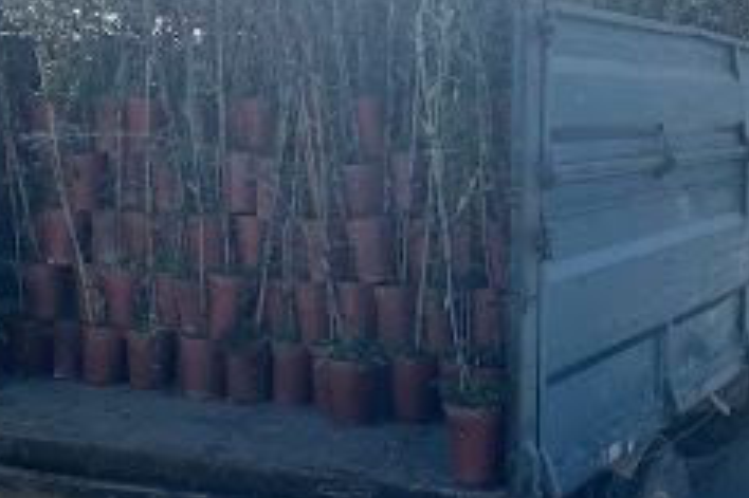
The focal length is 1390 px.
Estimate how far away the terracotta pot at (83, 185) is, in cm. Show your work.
Endpoints: (85, 151), (85, 212)
Real span: about 18.2 cm
Span in the image = 212 - 151 = 61 px
Distance = focal length * real span / span in the image = 1390 * 18.2 / 61 = 414.7 cm
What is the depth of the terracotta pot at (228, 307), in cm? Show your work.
Endpoints: (220, 274), (220, 340)
Real span: about 18.8 cm
Span in the image = 340 - 274 = 66 px
Distance = focal length * real span / span in the image = 1390 * 18.8 / 66 = 395.9 cm
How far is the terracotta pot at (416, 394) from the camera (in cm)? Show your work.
Endpoints: (411, 354), (415, 425)
Real span: about 19.0 cm
Span in the image = sqrt((415 - 411)^2 + (425 - 354)^2) = 71 px
Distance = focal length * real span / span in the image = 1390 * 19.0 / 71 = 372.0 cm
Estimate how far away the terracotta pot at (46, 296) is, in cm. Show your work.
Endpoints: (45, 263), (45, 321)
Real span: about 17.5 cm
Span in the image = 321 - 263 = 58 px
Distance = focal length * real span / span in the image = 1390 * 17.5 / 58 = 419.4 cm
